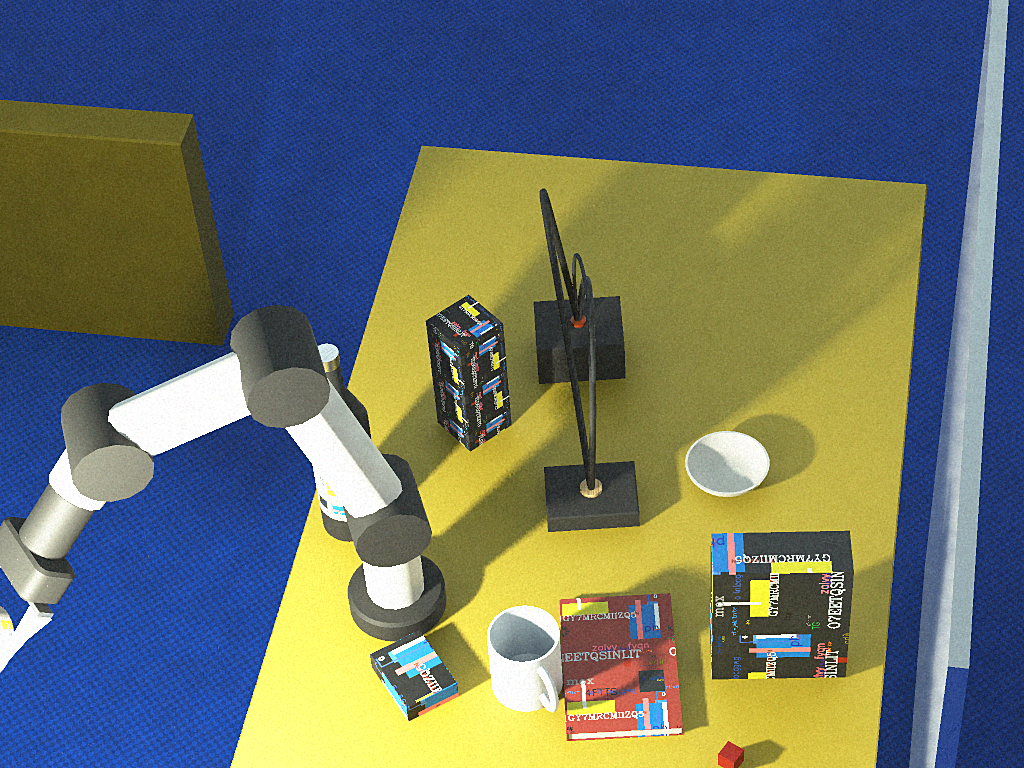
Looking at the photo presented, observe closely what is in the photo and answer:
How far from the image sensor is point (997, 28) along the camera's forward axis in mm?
2896

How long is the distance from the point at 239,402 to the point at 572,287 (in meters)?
0.664

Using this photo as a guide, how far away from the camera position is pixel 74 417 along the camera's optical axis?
2597 mm

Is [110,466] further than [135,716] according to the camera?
No

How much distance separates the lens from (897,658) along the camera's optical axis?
12.601 ft

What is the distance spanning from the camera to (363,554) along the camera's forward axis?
270.7cm

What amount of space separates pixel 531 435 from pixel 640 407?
148mm

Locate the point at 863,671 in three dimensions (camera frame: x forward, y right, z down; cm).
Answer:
(276.0, 41.2, 33.7)

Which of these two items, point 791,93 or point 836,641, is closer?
point 836,641

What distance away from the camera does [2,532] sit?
266.5 cm

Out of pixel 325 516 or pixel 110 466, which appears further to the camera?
pixel 325 516

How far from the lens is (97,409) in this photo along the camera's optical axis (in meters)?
2.592

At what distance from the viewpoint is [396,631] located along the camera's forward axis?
281.0 centimetres

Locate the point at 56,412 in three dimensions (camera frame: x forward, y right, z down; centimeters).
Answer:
(432.5, -83.7, 5.2)

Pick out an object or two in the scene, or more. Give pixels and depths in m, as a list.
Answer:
- mug (525, 659): 2.795 m
- bowl (727, 463): 2.987 m

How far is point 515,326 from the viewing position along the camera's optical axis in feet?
10.434

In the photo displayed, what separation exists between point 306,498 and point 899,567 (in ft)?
3.402

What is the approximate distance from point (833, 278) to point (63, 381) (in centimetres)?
173.4
